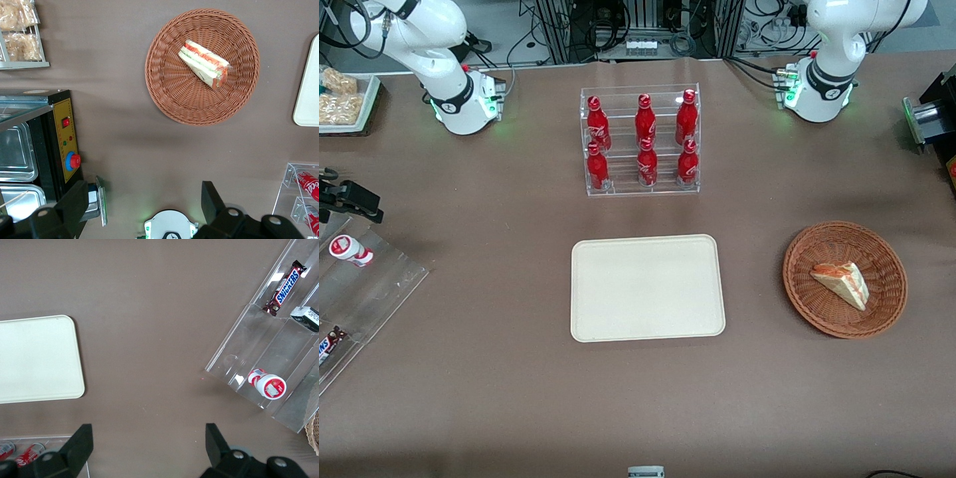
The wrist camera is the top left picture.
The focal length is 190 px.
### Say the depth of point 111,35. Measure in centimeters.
52.8 centimeters

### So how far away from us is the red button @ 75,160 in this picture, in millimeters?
570 millimeters

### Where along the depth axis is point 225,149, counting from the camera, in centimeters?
62.0 centimeters

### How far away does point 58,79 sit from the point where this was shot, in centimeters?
56.8 centimeters

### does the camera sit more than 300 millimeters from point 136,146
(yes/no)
Yes

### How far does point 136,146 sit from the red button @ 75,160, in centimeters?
18.5 centimeters

